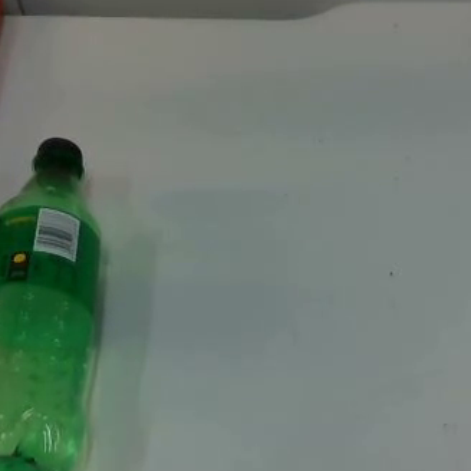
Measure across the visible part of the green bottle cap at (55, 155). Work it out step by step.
Physical size: about 2.8 cm
Edges: (37, 153), (83, 159)
Apparent size = sqrt((83 - 37)^2 + (159 - 153)^2) = 46 px
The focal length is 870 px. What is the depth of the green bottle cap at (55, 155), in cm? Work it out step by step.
Depth = focal length * physical size / apparent size = 870 * 2.8 / 46 = 53.0 cm
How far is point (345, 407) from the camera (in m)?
0.472
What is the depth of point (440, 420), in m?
0.464
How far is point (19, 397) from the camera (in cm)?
42.6
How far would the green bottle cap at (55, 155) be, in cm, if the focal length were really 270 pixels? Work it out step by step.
Depth = focal length * physical size / apparent size = 270 * 2.8 / 46 = 16.4 cm
